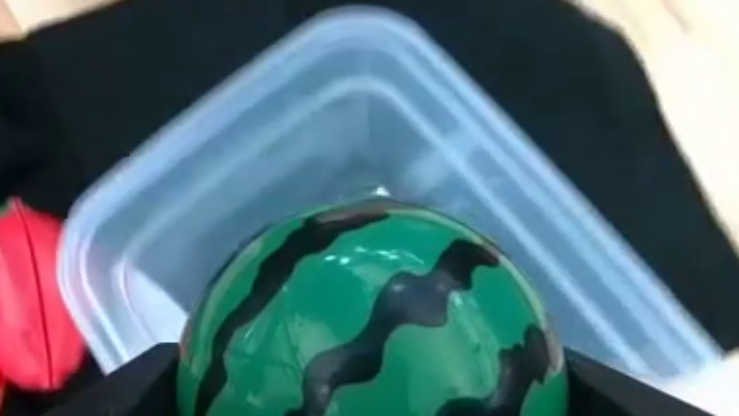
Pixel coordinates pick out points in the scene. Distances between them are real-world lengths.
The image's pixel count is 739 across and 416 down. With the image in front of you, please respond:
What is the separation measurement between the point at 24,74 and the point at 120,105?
0.049 metres

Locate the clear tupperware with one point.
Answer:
(374, 142)

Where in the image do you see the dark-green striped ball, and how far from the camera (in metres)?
(364, 415), 0.076 metres

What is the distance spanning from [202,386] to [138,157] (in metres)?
0.108

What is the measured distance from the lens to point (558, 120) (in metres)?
0.260

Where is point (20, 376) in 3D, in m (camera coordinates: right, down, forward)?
(-0.120, 0.058, 0.201)

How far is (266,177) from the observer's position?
8.01 inches

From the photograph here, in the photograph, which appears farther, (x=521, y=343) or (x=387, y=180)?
(x=387, y=180)

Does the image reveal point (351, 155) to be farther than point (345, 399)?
Yes

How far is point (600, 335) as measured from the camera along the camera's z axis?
0.190 meters

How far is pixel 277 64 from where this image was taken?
180 mm

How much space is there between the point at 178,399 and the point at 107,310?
0.283ft

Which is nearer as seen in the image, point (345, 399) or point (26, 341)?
point (345, 399)

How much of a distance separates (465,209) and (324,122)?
53 millimetres

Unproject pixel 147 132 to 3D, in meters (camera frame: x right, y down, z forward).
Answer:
(-0.094, -0.032, 0.262)

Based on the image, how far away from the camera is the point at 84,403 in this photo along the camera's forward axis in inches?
2.96

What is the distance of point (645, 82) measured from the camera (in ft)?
0.872

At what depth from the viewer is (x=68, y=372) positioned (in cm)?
20.7

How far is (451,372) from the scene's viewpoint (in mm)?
78
